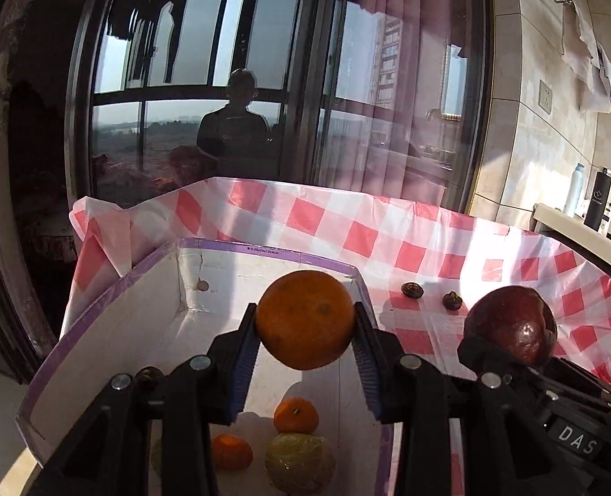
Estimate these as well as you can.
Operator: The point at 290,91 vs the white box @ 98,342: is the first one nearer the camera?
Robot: No
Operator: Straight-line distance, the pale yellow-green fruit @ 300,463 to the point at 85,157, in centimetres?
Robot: 68.9
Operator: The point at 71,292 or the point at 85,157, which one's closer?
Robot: point at 71,292
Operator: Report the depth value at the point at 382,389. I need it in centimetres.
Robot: 6.9
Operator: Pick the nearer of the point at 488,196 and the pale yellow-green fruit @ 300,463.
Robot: pale yellow-green fruit @ 300,463
